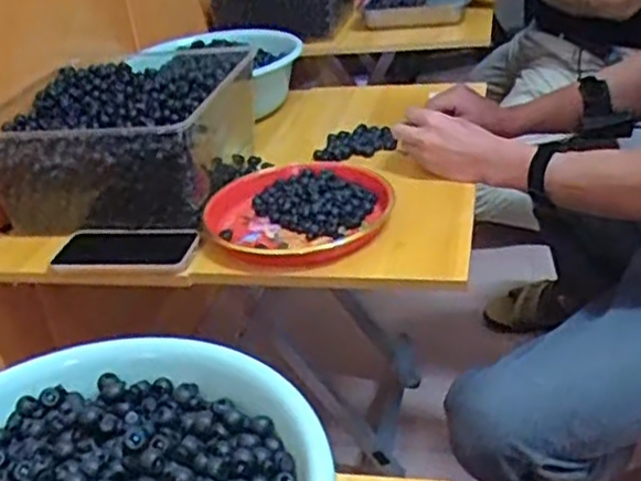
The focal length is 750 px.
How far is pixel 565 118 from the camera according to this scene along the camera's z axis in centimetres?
107.6

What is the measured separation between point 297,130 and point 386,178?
231mm

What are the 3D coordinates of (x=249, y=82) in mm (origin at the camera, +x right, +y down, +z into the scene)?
(-99, -222, 1055)

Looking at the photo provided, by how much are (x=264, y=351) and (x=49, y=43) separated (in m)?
0.550

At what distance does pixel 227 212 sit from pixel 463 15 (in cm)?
81.4

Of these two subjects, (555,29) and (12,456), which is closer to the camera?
(12,456)

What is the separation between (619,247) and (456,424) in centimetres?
50.1

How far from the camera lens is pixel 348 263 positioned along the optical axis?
79.6 centimetres

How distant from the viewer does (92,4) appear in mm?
1185

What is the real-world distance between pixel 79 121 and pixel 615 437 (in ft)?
2.484

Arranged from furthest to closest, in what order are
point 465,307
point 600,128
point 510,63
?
point 510,63 → point 465,307 → point 600,128

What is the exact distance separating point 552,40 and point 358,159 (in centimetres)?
78.1

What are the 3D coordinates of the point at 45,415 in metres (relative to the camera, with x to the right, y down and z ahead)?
(-0.195, 0.124, 0.531)

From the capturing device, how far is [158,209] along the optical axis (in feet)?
2.979

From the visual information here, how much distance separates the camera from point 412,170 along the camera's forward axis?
966mm

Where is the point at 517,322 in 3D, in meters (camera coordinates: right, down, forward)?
(0.399, 0.166, 1.530)

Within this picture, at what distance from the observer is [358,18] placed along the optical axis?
1.484 m

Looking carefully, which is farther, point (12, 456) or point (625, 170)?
point (625, 170)

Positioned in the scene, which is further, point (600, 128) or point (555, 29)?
point (555, 29)

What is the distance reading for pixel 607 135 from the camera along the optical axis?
103.9 centimetres

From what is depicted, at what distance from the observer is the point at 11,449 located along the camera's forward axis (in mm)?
497

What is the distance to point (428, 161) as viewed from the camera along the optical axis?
94.9 cm

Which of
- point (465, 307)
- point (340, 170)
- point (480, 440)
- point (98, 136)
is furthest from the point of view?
point (465, 307)
